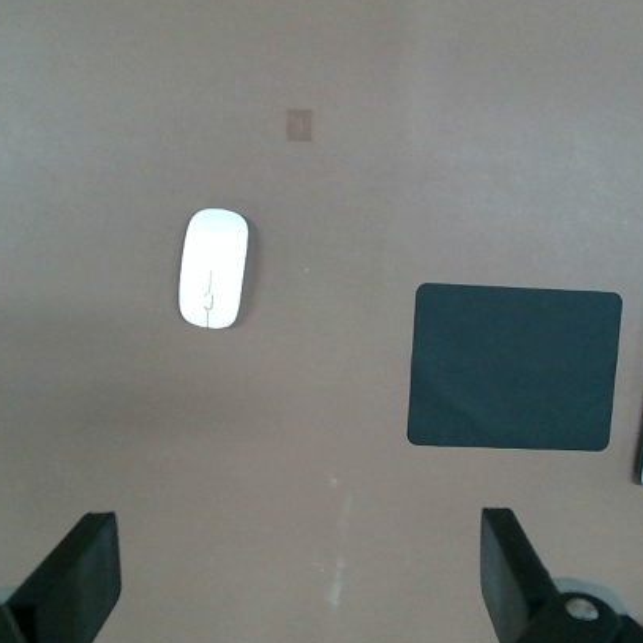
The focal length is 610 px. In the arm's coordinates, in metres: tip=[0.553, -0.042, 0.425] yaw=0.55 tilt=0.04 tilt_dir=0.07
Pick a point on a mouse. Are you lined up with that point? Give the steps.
Mouse: pixel (214, 270)
Spot straight below the gripper: (316, 306)
Error right in the image ~ -0.096 m
Error up in the image ~ 0.037 m
Image right, in the arm's axes = (cos(yaw), sin(yaw)) = (cos(0.55), sin(0.55)) = (0.853, 0.523)
Image up, in the arm's axes = (-sin(yaw), cos(yaw)) = (-0.523, 0.853)
Move = error right * image right + error up * image up = -0.096 * (0.853, 0.523) + 0.037 * (-0.523, 0.853) = (-0.101, -0.019) m
New position = tip + move = (0.553, -0.042) + (-0.101, -0.019) = (0.452, -0.061) m
Length of the move = sqrt((-0.101)**2 + (-0.019)**2) = 0.103 m
Lined up (within 0.02 m)? 0.103 >= 0.02, so no
